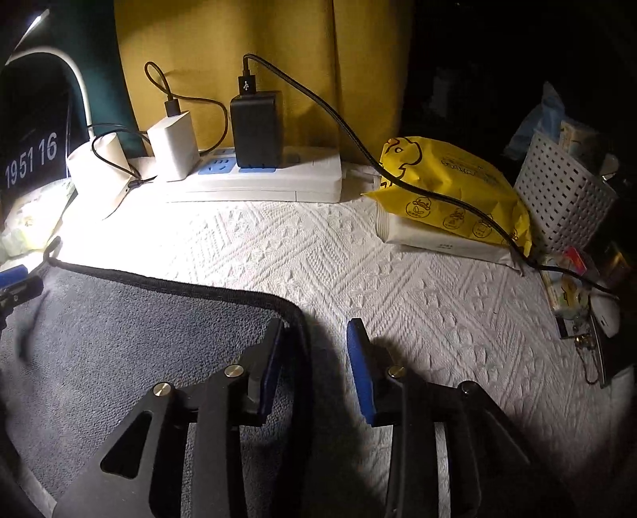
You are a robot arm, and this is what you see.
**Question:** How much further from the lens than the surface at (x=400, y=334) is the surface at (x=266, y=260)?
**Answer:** 3.3 cm

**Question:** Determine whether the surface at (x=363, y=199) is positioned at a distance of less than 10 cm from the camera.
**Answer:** No

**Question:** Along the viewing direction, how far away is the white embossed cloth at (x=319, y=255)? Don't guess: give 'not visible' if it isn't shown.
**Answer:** 17.4 cm

